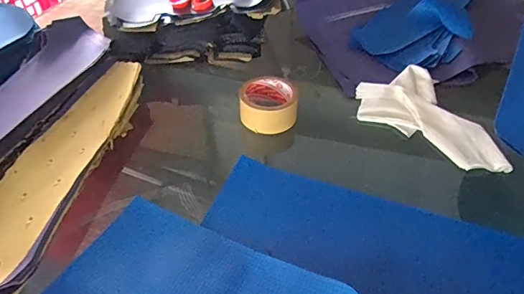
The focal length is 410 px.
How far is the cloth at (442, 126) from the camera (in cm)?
65.3
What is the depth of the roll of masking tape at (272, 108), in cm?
66.0
